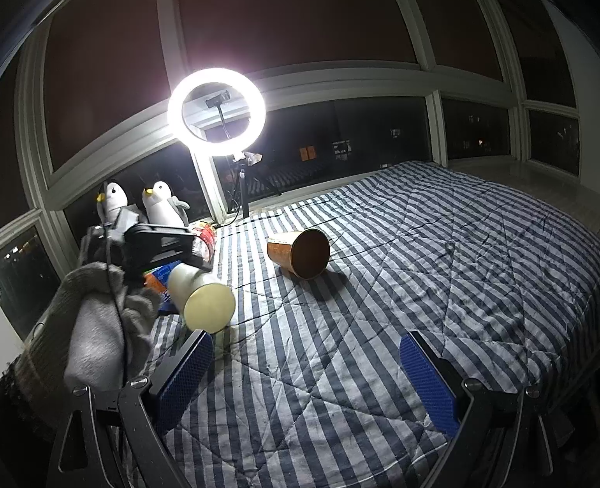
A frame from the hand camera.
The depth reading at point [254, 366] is 9.2 inches.
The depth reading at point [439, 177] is 22.3 inches.
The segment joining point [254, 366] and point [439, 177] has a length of 25.0 inches.
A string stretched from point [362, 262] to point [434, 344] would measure 7.2 inches.
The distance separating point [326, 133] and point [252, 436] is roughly 32.7 inches.
